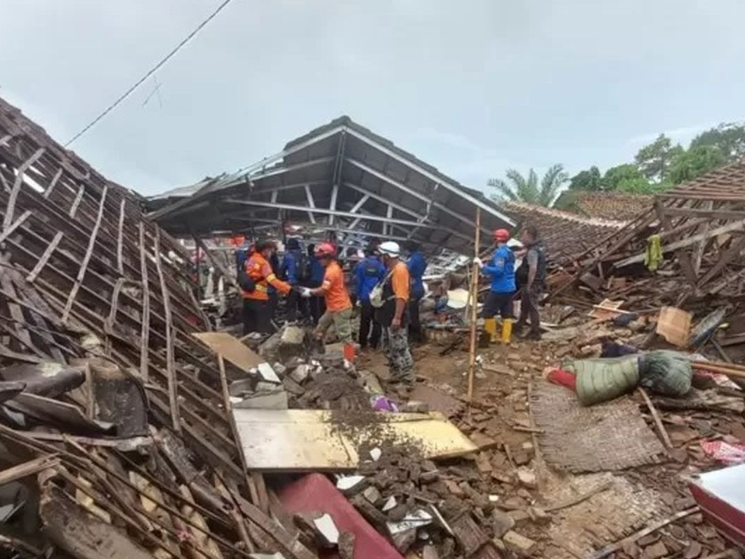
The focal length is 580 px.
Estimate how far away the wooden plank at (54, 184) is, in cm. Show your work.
Edge pixels: (62, 168), (44, 197)
Physical size ≈ 42.8 cm
Apparent size = √((62 − 44)² + (197 − 168)²) = 34 px
Depth = focal length × physical size / apparent size = 580 × 42.8 / 34 = 730.1 cm
